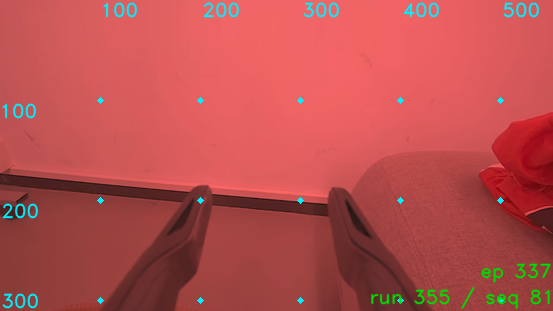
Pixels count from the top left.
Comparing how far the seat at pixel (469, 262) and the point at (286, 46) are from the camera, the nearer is the seat at pixel (469, 262).
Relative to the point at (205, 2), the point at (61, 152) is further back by 217 mm.
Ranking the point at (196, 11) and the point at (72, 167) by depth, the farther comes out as the point at (72, 167).
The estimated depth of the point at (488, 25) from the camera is 597 mm.
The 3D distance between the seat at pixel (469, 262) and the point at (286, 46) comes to 540 mm.
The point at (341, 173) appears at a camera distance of 791 mm.
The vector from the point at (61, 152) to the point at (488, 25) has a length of 1111 mm.
